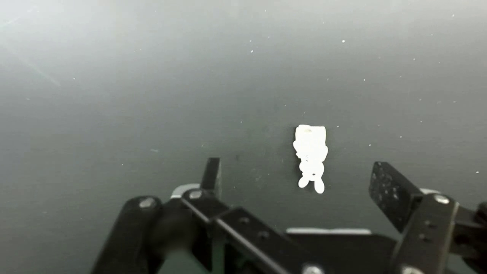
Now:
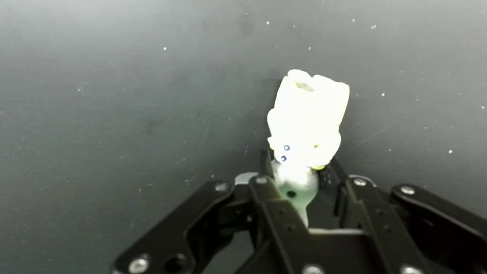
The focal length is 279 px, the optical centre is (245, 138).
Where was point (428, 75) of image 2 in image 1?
[355, 115]
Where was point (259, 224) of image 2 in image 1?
on the gripper
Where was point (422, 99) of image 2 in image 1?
[354, 125]
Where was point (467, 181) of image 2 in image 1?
[379, 156]
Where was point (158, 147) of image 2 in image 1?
[241, 165]
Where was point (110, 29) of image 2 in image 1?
[215, 117]
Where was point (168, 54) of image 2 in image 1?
[243, 124]
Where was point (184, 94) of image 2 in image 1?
[251, 139]
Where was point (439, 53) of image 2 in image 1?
[357, 106]
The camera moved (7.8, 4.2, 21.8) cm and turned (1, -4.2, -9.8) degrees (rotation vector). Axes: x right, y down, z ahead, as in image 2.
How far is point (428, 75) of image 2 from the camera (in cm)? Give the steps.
Same point in image 1: (355, 115)
Lens distortion: small
Corrected for the turn = (355, 115) rotated by (-1, 4.2, 9.8) degrees = (381, 141)
Parallax in y = 141 - 75 = 66 px
Pixels from centre = 141 - 138 = 3 px
Depth = (focal length * move down - pixels from centre * move ahead) / parallax = (279 * 4.2 - 3 * 21.8) / 66 = (1171.8 - 65.4) / 66 = 1106.4 / 66 = 16.8 cm
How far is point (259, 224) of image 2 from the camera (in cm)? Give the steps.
Same point in image 1: it moves with the camera, so can't triangulate
Depth: about 10.5 cm
